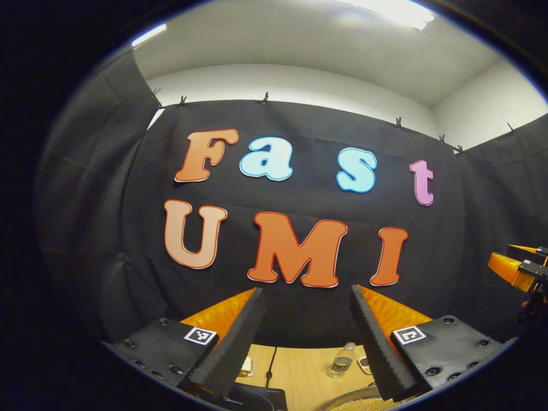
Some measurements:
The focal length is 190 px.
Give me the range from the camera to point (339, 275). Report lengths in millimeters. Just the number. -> 541
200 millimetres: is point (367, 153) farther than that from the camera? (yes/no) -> yes
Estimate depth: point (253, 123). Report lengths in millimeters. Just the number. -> 611
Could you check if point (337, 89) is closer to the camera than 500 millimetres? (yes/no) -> no
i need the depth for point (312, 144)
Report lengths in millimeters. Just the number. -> 580
